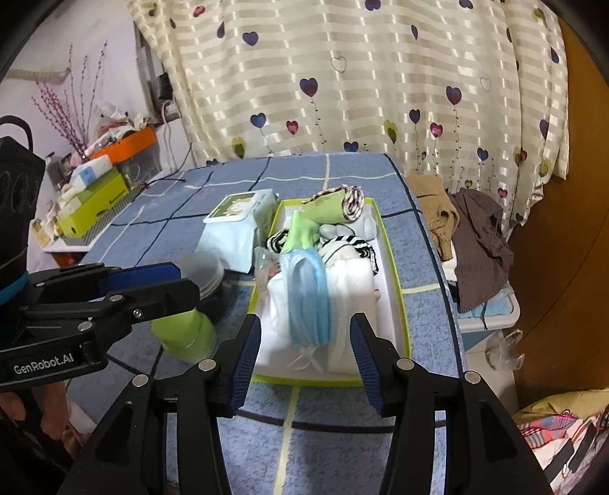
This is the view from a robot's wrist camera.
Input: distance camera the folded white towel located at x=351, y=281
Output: 193 millimetres
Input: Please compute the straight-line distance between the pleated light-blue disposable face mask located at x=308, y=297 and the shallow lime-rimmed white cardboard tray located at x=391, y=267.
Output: 127 millimetres
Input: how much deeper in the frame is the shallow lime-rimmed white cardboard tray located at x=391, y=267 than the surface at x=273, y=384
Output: 57 millimetres
